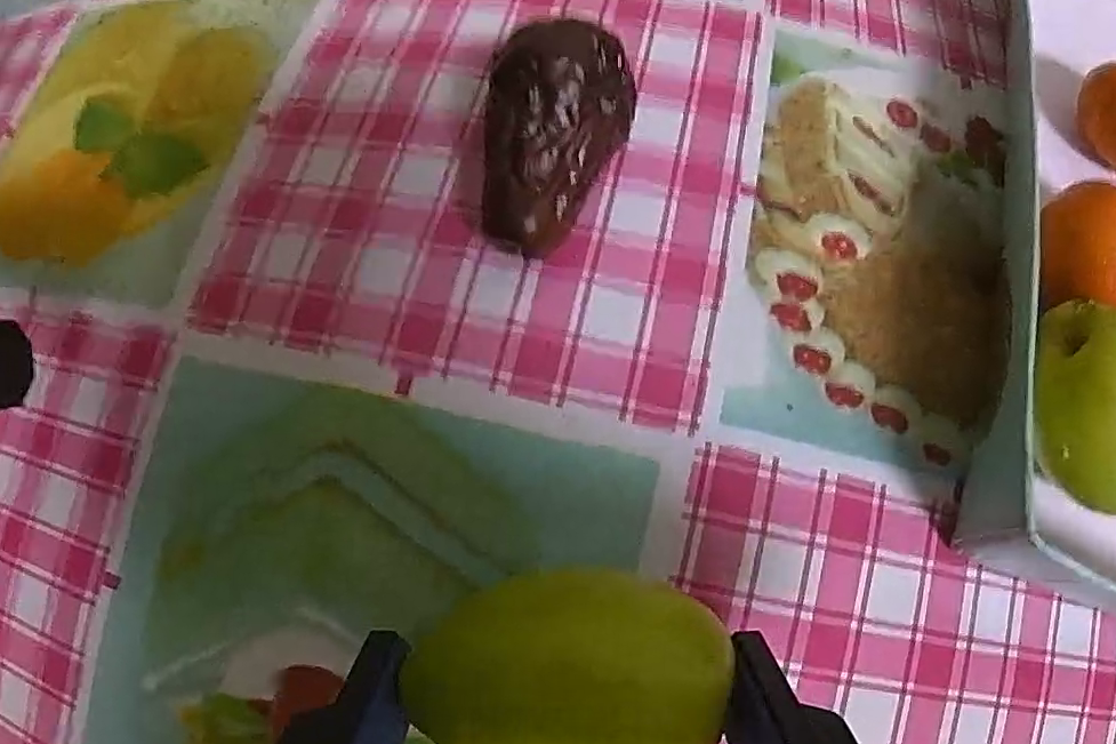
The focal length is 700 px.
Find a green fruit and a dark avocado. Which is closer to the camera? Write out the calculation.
Green fruit: at (562, 717), depth ≈ 9.4 cm
Dark avocado: at (555, 138), depth ≈ 12.8 cm
Comparison: 9.4 < 12.8
Closer: green fruit
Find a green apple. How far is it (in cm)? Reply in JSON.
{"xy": [1115, 410], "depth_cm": 9.8}
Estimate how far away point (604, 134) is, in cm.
13.3
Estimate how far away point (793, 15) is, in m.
0.158
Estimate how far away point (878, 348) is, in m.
0.141
